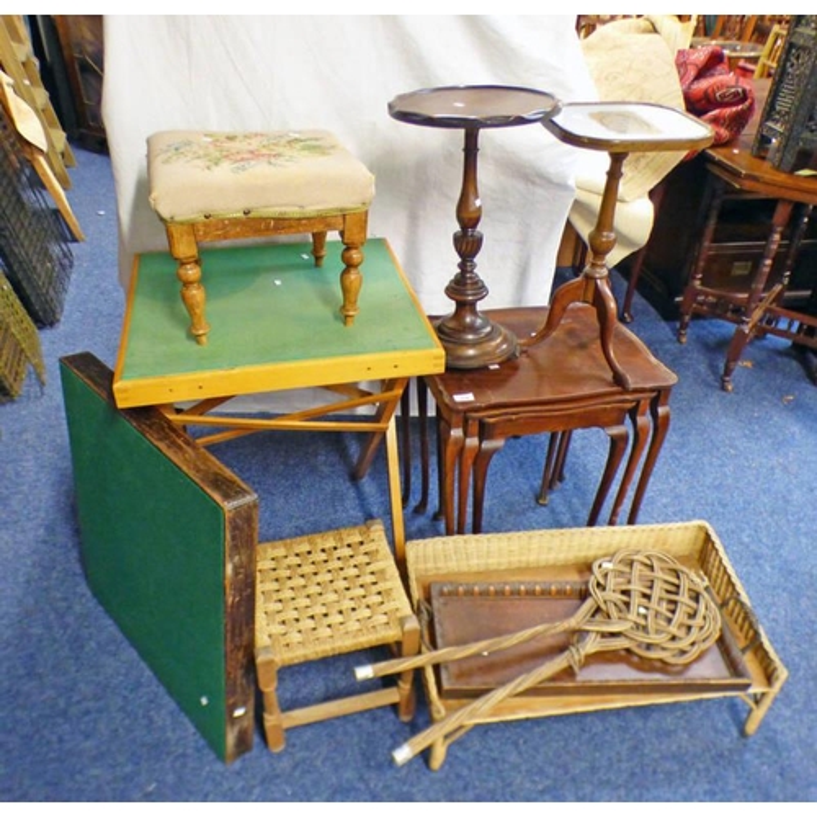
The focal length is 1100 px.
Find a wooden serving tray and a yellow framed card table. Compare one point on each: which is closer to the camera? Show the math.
Wooden serving tray: pixel (554, 607), depth ≈ 206.8 cm
Yellow framed card table: pixel (280, 347), depth ≈ 183.2 cm
Compare the depths: 183.2 < 206.8
Answer: yellow framed card table
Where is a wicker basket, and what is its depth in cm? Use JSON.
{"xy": [577, 564], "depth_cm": 214.5}
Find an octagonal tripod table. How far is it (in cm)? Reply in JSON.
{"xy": [618, 142], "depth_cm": 178.5}
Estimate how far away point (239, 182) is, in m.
1.722
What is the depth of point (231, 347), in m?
1.828
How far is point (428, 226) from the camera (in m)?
2.371
